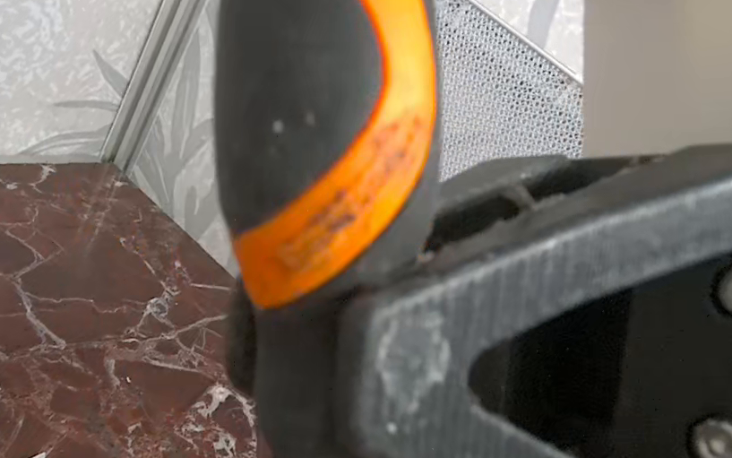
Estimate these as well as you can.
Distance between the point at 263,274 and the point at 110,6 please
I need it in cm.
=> ~73.0 centimeters
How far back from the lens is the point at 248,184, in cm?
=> ~6.2 centimeters
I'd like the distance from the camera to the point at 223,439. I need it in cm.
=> ~49.0 centimeters
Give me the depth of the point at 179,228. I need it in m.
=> ~0.740 meters
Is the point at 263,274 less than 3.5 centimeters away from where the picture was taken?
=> nope
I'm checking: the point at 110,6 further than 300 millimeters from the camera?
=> yep
